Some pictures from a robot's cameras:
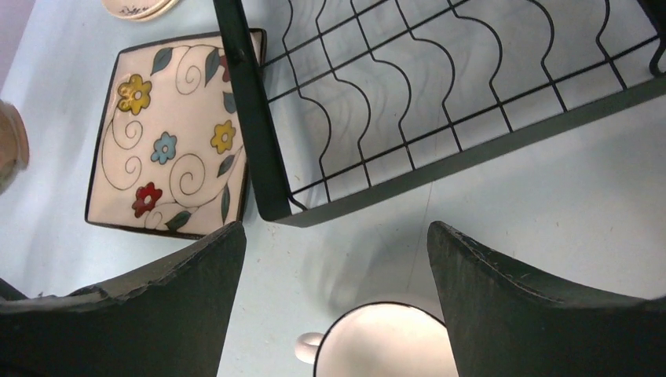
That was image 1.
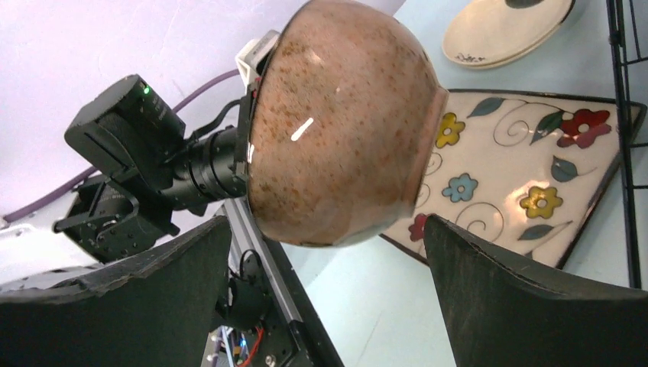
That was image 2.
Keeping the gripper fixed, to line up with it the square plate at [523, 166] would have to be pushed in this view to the left.
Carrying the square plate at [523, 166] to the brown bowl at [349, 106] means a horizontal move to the left in the frame.
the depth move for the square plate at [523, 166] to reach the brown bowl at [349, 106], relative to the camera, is closer
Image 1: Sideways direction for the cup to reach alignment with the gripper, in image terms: left.
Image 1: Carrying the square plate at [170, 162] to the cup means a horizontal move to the right in the frame.
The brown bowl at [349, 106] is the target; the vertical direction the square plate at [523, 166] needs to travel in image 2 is up.
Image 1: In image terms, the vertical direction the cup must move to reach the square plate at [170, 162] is up.
